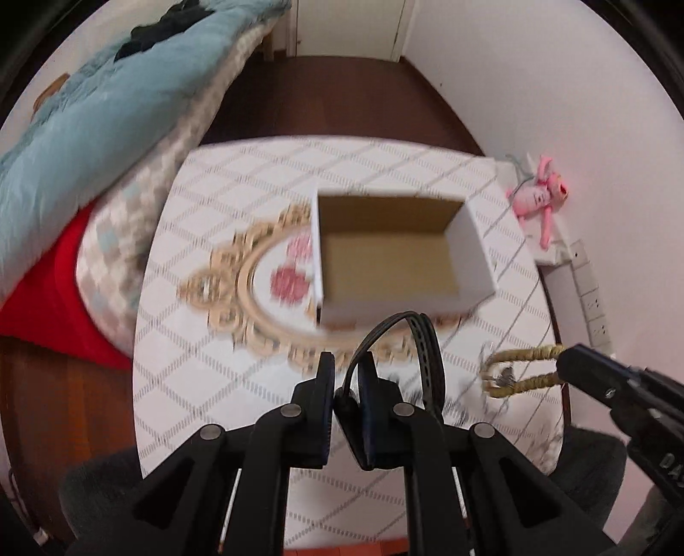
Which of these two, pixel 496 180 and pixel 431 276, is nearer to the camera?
pixel 431 276

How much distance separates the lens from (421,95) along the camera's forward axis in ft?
4.311

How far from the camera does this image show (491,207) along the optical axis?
36.9cm

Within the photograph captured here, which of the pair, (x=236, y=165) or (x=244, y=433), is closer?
(x=244, y=433)

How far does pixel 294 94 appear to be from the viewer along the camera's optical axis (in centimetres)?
115.8

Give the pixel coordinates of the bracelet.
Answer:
(530,354)

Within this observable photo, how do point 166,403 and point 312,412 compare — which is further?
point 166,403

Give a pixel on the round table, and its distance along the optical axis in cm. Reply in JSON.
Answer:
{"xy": [240, 193], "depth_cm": 32.4}

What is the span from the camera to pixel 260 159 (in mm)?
351

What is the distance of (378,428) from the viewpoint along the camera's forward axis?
7.8 cm

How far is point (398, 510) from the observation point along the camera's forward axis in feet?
0.665

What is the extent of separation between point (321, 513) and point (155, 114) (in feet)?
1.993

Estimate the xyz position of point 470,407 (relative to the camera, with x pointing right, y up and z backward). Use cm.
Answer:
(14.4, -13.3, -25.3)

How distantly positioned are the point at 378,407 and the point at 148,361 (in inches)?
10.85

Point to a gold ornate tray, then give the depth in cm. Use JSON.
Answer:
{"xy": [257, 300], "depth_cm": 27.3}

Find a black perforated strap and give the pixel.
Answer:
(428,342)

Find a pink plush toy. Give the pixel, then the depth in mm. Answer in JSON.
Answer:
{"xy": [539, 197], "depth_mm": 640}

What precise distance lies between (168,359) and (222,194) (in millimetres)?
227

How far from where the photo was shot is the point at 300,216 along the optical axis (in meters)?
0.318

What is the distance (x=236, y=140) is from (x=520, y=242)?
1151mm

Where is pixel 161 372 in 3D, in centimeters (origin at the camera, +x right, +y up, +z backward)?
(-20.1, -9.0, -22.8)

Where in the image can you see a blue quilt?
[107, 107]

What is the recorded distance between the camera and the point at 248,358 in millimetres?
250
